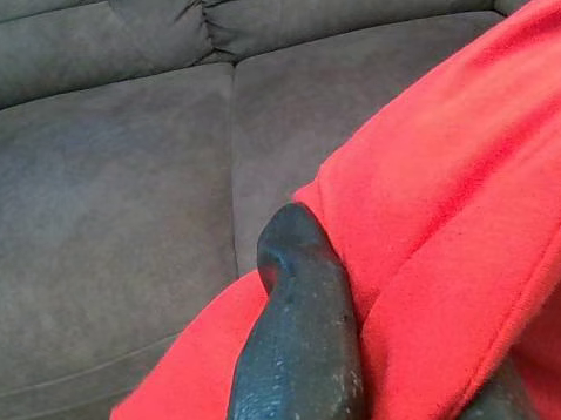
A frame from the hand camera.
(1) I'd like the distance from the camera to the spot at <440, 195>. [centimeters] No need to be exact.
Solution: 7 cm
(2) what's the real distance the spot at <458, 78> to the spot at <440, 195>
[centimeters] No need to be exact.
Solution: 4 cm
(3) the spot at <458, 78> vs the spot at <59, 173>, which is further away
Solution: The spot at <59, 173>
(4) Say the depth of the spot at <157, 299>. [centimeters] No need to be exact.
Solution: 47 cm
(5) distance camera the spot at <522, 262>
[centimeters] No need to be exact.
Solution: 5 cm
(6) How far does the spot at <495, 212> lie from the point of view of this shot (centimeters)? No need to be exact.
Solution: 6 cm
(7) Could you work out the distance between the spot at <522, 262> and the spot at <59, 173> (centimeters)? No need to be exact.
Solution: 62 cm
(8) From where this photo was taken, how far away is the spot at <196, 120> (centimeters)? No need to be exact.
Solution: 64 cm
